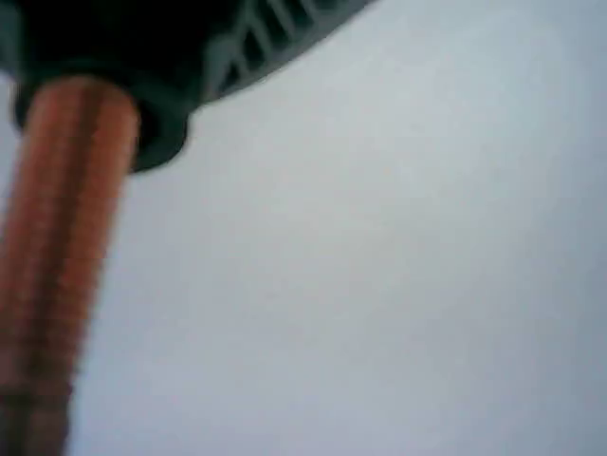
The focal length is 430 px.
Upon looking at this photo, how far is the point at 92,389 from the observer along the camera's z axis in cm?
22.8

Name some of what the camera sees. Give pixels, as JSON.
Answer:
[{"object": "black sleeve", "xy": [115, 57]}]
